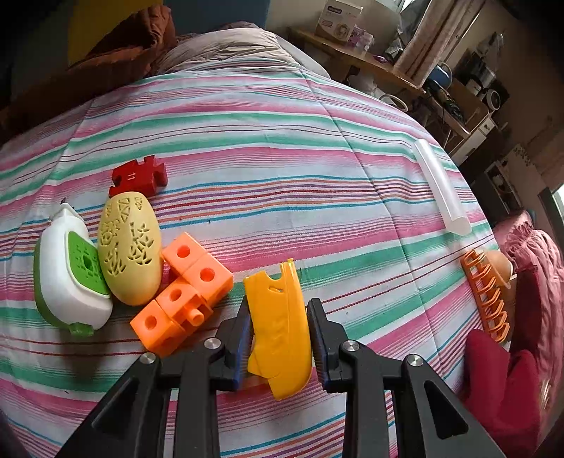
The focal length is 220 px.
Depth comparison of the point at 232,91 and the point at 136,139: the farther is the point at 232,91.
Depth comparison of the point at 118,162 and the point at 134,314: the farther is the point at 118,162.
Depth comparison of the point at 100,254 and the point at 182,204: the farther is the point at 182,204.
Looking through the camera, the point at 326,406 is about 0.104 metres away.
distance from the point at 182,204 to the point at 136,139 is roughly 0.101 metres
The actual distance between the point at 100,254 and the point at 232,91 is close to 0.242 metres.
